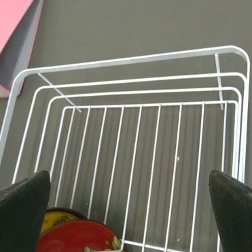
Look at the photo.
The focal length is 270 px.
* **the surface at (137, 221) vs the surface at (68, 22) nearer:** surface at (137, 221)
* **true distance the surface at (137, 221) to the surface at (233, 51) (inches):** 9.7
* **viewer distance to the surface at (240, 228) (inches):** 4.0
* **camera depth of the surface at (168, 67) (inches):** 16.5
* **which farther the surface at (233, 51) vs the surface at (235, 24):** surface at (235, 24)
* **depth at the surface at (63, 251) (inches):** 11.5
